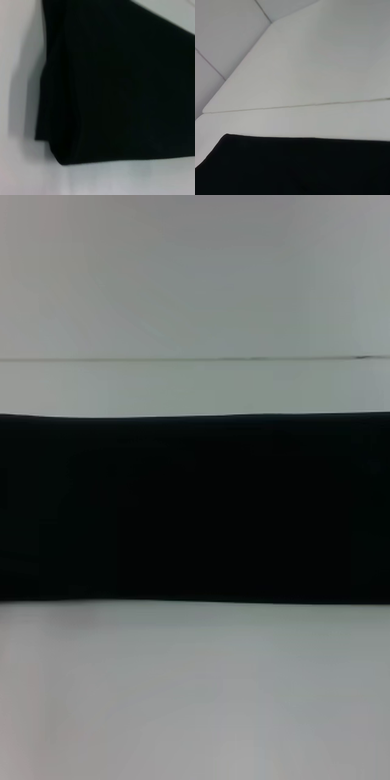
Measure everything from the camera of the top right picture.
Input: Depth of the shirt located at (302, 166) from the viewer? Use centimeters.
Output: 41.8 cm
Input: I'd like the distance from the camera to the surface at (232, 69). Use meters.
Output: 1.065 m
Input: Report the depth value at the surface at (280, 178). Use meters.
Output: 0.426 m
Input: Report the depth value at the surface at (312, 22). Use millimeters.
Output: 913 mm
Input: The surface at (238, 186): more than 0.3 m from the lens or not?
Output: yes
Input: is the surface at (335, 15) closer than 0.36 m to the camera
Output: no
